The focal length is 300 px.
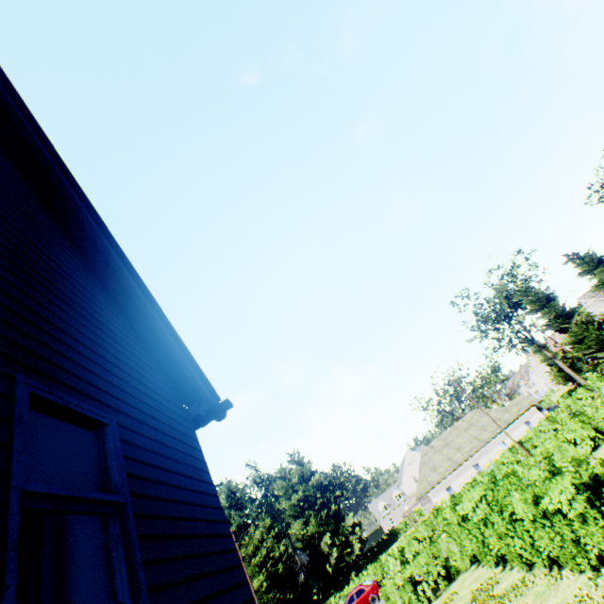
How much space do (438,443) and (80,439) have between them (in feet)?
174

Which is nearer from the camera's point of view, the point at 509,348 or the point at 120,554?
the point at 120,554

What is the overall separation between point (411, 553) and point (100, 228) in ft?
128

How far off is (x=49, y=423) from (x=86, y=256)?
9.87 ft

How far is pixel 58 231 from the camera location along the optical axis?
4.11 meters

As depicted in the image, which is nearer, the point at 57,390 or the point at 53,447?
the point at 57,390

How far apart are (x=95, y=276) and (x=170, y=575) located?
385 centimetres

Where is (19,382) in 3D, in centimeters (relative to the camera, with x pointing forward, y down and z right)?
(203, 54, -190)

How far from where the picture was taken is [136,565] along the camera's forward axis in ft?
6.91

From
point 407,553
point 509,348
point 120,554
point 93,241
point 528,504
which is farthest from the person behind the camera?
point 509,348

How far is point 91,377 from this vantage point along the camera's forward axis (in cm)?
288

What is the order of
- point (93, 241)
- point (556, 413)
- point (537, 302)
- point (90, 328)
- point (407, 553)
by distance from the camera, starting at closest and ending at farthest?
1. point (90, 328)
2. point (93, 241)
3. point (537, 302)
4. point (407, 553)
5. point (556, 413)

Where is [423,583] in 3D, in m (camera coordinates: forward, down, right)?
(16.59, 15.48, 6.66)

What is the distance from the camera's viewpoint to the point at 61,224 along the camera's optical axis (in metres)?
4.27

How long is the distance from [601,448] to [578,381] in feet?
106

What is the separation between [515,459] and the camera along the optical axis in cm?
3300

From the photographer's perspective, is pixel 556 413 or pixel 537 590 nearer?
pixel 537 590

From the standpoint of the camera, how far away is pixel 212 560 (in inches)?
122

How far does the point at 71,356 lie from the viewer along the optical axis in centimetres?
277

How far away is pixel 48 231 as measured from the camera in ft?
12.5

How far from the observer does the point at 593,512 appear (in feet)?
26.7

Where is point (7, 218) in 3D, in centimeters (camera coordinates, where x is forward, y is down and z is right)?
(306, -85, -299)

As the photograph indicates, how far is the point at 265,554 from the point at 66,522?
52.5 meters
